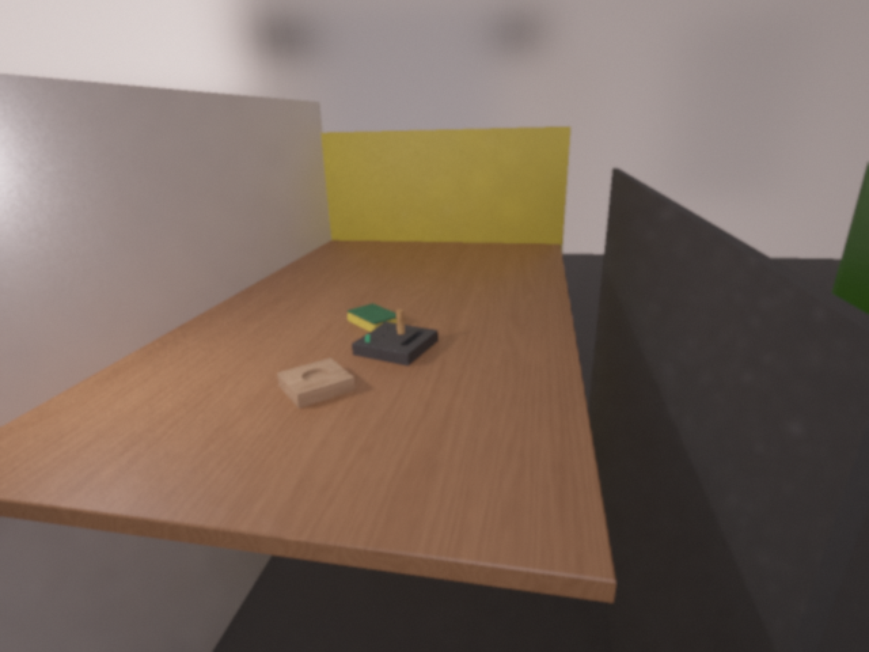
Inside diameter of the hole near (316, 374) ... 4.8 cm
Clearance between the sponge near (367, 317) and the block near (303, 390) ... 17.9 cm
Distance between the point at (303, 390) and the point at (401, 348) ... 21.3 cm
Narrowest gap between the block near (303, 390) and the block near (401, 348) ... 6.9 cm
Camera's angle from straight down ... 68°
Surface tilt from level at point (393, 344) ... 2°
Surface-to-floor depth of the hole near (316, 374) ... 0.8 cm
